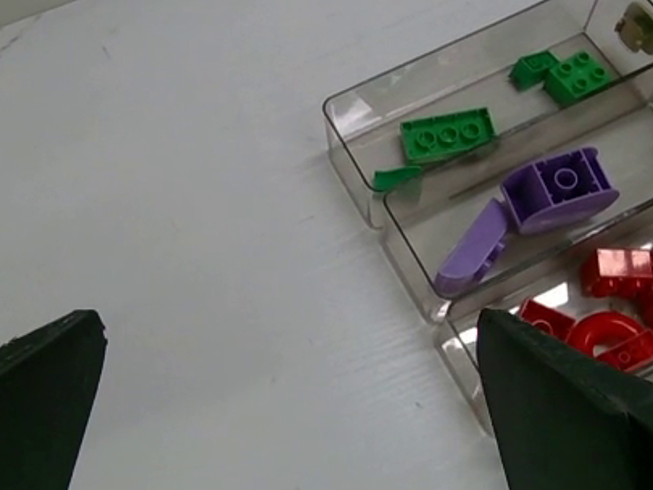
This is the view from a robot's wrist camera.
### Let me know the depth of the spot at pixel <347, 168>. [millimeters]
about 459 millimeters

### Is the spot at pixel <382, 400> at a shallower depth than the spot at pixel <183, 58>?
yep

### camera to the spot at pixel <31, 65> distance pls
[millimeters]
about 519 millimeters

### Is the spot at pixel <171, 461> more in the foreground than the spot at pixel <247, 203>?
yep

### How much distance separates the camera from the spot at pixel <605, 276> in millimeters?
about 385 millimeters

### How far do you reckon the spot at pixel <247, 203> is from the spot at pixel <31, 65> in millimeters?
about 232 millimeters

